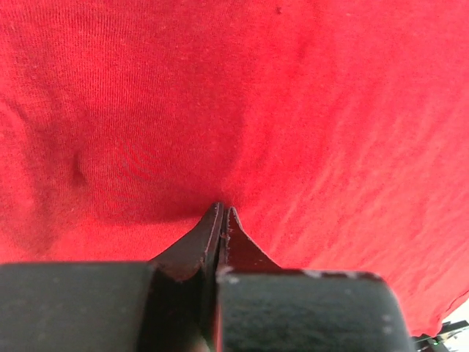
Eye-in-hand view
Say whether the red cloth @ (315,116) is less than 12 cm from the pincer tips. yes
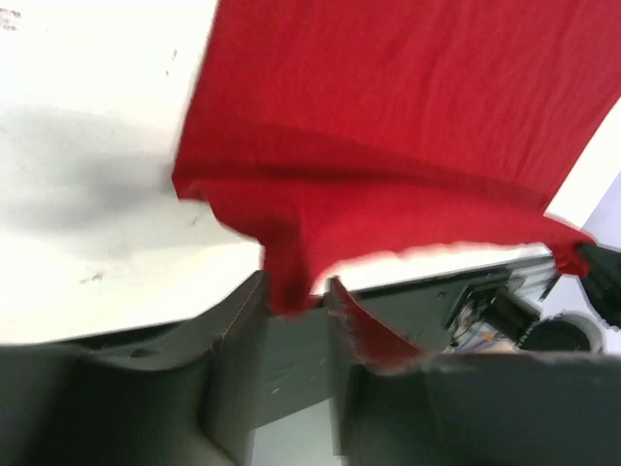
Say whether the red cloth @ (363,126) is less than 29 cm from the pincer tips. yes
